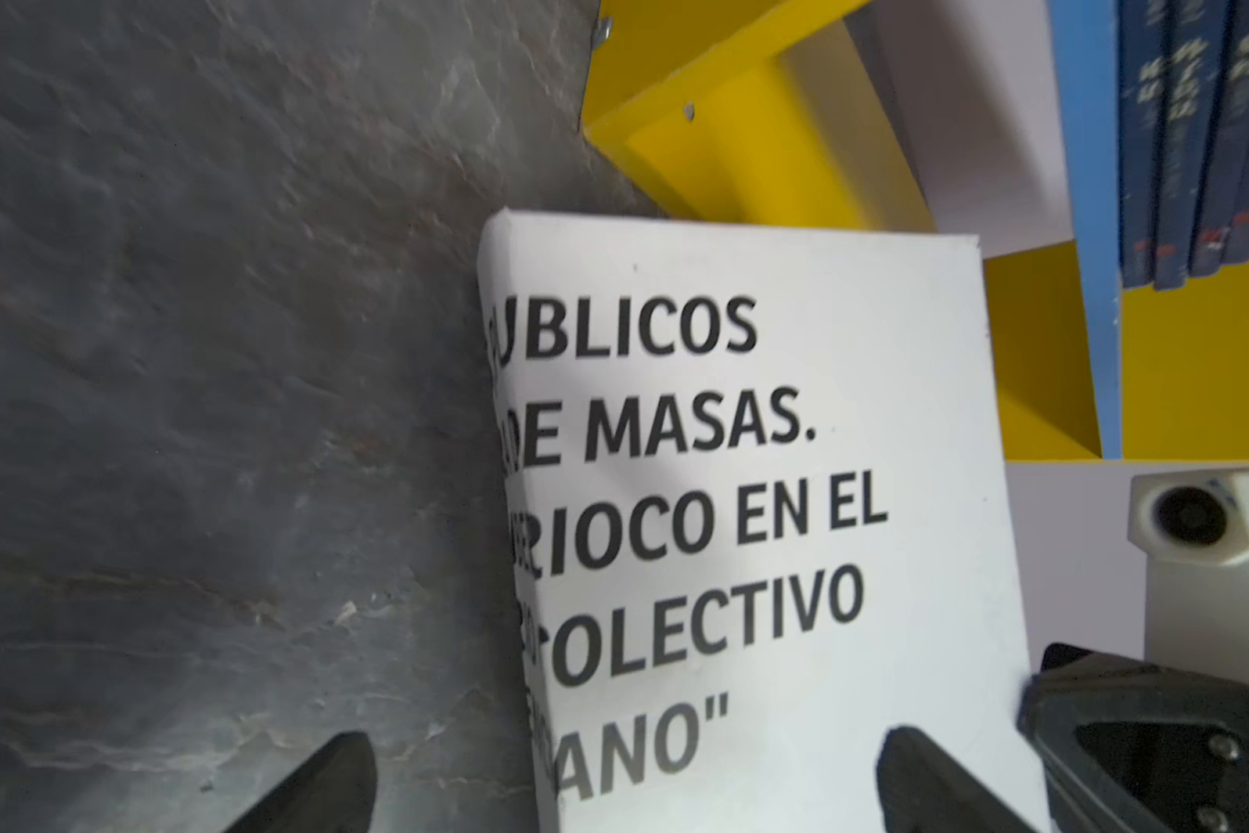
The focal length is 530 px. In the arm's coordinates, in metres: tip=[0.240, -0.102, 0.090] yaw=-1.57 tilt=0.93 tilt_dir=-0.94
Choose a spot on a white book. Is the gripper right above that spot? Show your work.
White book: pixel (765, 569)
Where the gripper would land: (400, 664)
Error right in the picture ≈ 0.064 m
Error up in the picture ≈ 0.025 m
Picture right, in the arm's axes = (cos(yaw), sin(yaw)) = (cos(-1.57), sin(-1.57)) = (0.001, -1.000)
Picture up, in the arm's axes = (-sin(yaw), cos(yaw)) = (1.000, 0.001)
Move = error right × picture right + error up × picture up = 0.064 × (0.001, -1.000) + 0.025 × (1.000, 0.001) = (0.025, -0.064) m
New position = tip + move = (0.240, -0.102) + (0.025, -0.064) = (0.265, -0.166) m
Length of the move = √(0.025² + (-0.064)²) = 0.069 m
Lined up (within 0.02 m)? 0.069 ≥ 0.02, so no
